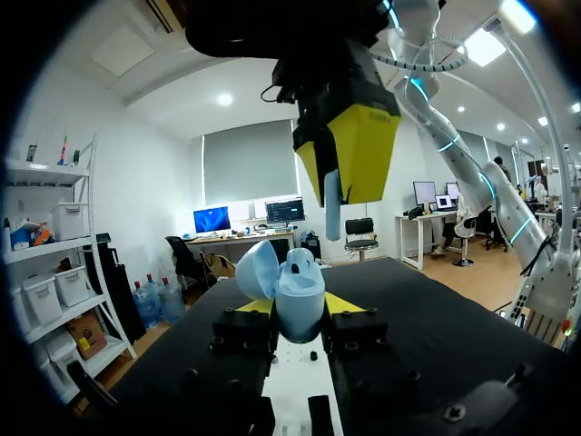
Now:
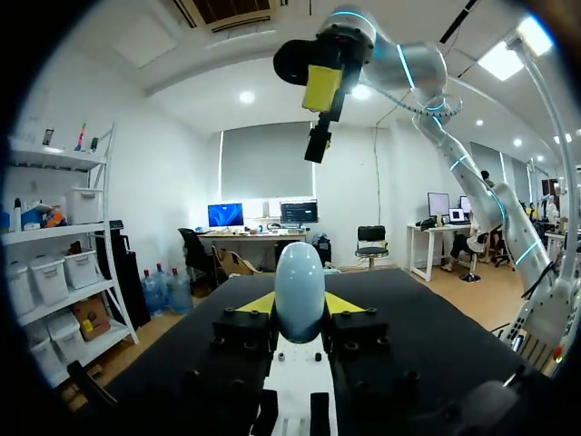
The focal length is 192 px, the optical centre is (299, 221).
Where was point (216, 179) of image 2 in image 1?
[200, 184]
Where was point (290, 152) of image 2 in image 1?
[273, 151]
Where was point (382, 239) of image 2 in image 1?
[371, 231]
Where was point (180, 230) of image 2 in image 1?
[167, 238]
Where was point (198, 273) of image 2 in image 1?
[189, 281]
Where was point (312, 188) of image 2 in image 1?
[297, 186]
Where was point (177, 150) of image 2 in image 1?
[159, 157]
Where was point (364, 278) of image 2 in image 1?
[359, 270]
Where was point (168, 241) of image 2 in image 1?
[156, 250]
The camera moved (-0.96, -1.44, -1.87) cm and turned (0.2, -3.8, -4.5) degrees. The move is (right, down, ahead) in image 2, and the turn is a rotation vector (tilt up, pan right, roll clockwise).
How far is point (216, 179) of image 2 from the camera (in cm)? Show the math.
Match in image 1: (200, 184)
Lens distortion: too large to triangulate
Estimated depth ≈ 297.7 cm
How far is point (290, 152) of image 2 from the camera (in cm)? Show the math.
Match in image 1: (273, 151)
Lens distortion: small
Without the rotation = (273, 151) rotated by (-0.2, 3.8, 4.5) degrees = (291, 151)
Disparity in x = 291 − 290 = 1 px, too small to triangulate
Estimated depth ≈ 284.8 cm
